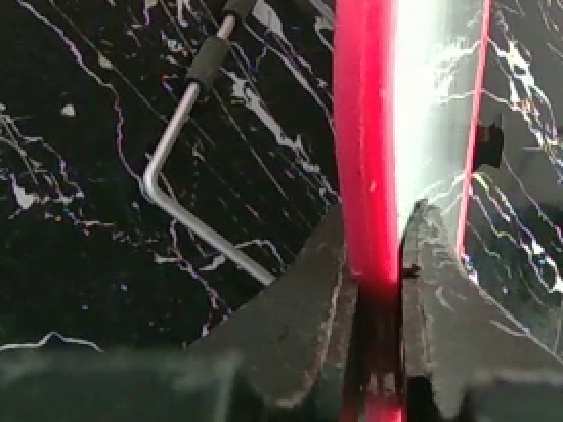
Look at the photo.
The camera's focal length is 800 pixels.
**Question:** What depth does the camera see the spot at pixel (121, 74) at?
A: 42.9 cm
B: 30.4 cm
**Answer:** B

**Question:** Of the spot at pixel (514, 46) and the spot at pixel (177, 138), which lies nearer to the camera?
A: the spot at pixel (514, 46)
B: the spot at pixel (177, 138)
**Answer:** B

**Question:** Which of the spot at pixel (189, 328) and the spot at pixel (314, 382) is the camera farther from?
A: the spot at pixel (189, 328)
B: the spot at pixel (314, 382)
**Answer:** A

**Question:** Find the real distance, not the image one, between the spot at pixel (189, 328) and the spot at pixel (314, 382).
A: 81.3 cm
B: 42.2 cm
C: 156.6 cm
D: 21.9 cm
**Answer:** D

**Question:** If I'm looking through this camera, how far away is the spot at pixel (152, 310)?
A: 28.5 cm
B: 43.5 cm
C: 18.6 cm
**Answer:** A

